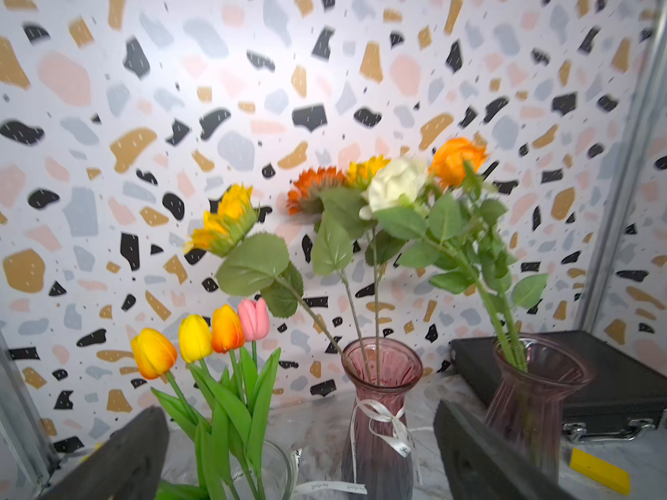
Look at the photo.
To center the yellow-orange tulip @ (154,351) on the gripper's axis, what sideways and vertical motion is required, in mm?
Left: 133 mm, down: 96 mm.

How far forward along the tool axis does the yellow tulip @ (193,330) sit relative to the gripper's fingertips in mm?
154 mm.

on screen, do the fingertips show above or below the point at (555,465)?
Above.

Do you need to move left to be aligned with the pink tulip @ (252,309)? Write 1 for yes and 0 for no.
1

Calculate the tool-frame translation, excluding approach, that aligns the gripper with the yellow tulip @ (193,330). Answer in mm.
Left: 105 mm, down: 93 mm.

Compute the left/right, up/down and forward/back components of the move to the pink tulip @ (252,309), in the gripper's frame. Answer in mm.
Left: 51 mm, down: 87 mm, forward: 176 mm.

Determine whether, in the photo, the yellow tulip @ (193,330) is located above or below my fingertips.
Above.

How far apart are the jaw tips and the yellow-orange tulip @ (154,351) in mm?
209 mm.

